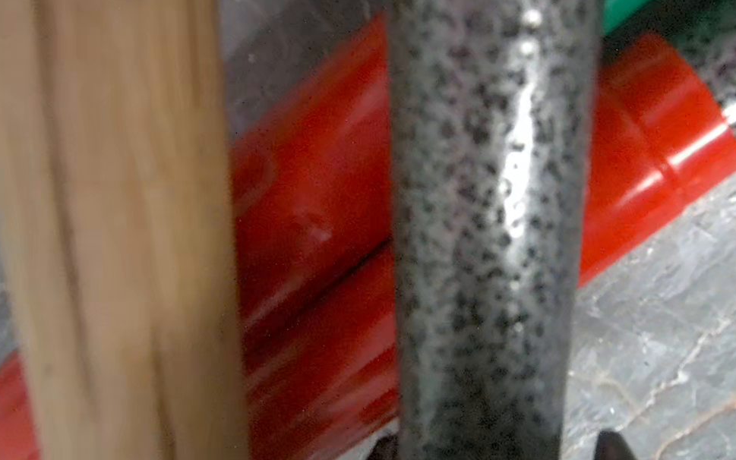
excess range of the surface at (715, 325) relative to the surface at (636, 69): 3.7 centimetres
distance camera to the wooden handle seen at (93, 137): 5.9 centimetres
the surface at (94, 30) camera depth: 5.5 centimetres
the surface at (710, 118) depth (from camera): 5.9 centimetres
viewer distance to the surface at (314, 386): 8.7 centimetres
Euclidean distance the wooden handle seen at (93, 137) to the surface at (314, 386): 4.7 centimetres
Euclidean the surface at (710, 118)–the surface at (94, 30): 7.1 centimetres
